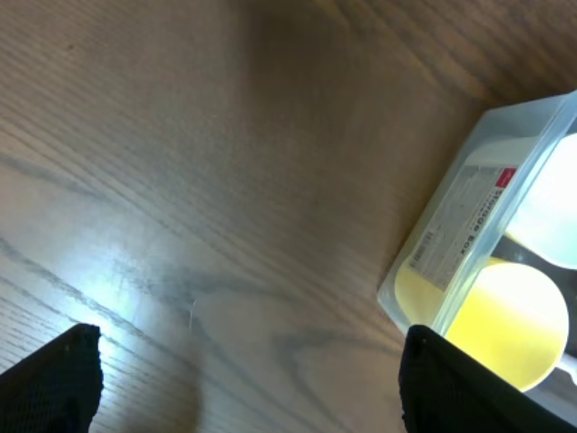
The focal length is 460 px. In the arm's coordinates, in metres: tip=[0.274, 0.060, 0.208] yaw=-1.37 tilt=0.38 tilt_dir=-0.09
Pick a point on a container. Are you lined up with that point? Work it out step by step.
Container: pixel (454, 241)
Where the gripper would land: (206, 206)
Offset right in the image ≈ 0.139 m
Offset up in the image ≈ -0.012 m
Image right, in the arm's axes = (cos(yaw), sin(yaw)) = (cos(-1.37), sin(-1.37)) = (0.199, -0.980)
Image up, in the arm's axes = (-sin(yaw), cos(yaw)) = (0.980, 0.199)
Move = offset right * image right + offset up * image up = 0.139 * (0.199, -0.980) + (-0.012) * (0.980, 0.199) = (0.016, -0.139) m
Target = tip + move = (0.274, 0.060) + (0.016, -0.139) = (0.290, -0.079) m
Length of the move = sqrt(0.016^2 + (-0.139)^2) = 0.140 m
Lined up (within 0.02 m)? 0.140 >= 0.02, so no
